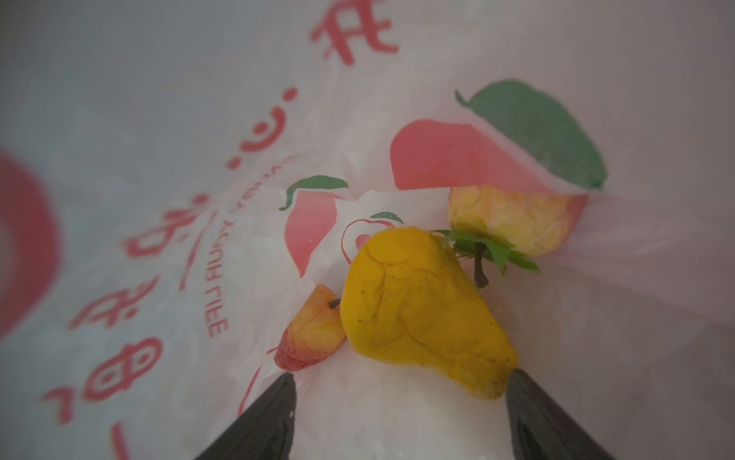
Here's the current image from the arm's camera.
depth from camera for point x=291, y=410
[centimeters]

8.6cm, roughly.

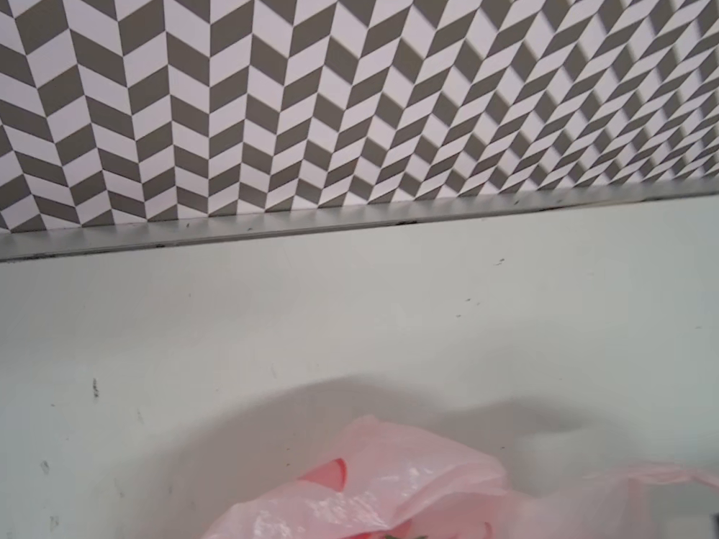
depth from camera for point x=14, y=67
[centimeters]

25.4cm, roughly.

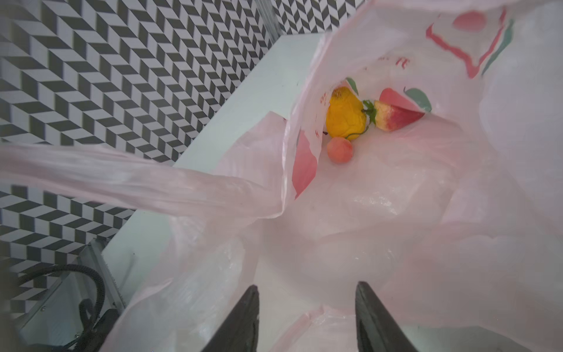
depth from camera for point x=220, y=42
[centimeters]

55.0cm, roughly.

